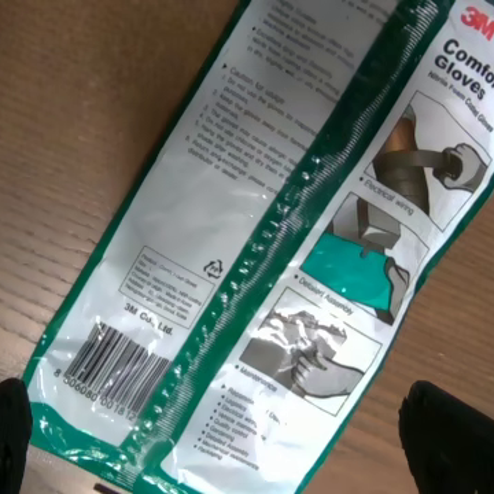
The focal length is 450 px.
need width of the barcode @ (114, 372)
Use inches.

1.4 in

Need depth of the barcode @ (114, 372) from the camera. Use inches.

7.5 in

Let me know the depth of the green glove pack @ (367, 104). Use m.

0.178 m

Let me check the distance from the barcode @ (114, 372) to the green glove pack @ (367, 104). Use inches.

6.0 in

